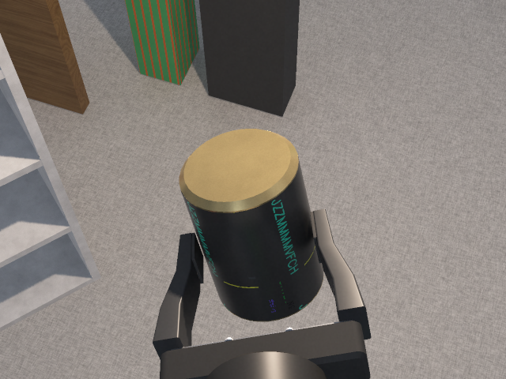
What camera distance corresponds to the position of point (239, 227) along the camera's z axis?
0.493 m

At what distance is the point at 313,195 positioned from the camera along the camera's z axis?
1898mm

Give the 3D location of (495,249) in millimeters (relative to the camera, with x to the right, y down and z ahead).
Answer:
(523, 130, 1824)

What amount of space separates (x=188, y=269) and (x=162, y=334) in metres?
0.051

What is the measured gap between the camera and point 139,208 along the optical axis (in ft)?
6.196

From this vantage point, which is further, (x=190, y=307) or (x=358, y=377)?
(x=190, y=307)

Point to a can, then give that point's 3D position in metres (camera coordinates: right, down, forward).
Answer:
(253, 223), at (0.000, 0.020, 0.492)

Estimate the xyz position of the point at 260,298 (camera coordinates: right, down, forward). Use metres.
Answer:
(0.005, 0.069, 0.536)

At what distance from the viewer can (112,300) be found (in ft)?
5.833

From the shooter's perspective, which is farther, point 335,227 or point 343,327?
point 335,227

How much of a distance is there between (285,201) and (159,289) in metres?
1.328

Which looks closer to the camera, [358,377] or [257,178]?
[358,377]

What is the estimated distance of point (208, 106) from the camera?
202.6cm

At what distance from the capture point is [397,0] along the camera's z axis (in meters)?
2.186

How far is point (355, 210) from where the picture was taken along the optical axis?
1.877m

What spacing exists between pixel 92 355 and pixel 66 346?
58 millimetres

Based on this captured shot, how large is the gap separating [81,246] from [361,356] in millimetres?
1280

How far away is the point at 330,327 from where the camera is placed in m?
0.456
